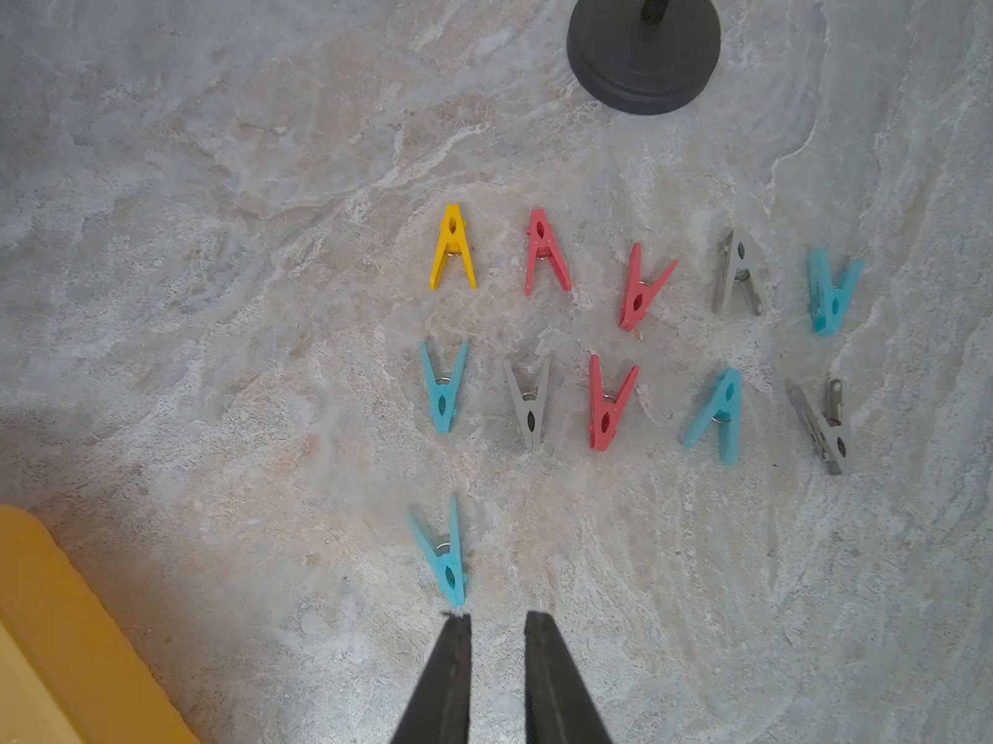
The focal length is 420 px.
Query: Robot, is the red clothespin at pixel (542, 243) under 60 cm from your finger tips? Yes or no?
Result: Yes
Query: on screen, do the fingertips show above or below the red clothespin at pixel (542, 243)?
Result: The fingertips appear below the red clothespin at pixel (542, 243) in the shot.
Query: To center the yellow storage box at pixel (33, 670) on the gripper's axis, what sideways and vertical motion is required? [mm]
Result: You'd move 200 mm left and 91 mm down.
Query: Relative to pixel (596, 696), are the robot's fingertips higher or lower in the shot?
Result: The robot's fingertips are higher in the shot.
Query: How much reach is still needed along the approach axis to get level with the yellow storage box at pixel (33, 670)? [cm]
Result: Looks like 4.6 cm.
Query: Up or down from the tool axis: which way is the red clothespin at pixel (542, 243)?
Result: Move up.
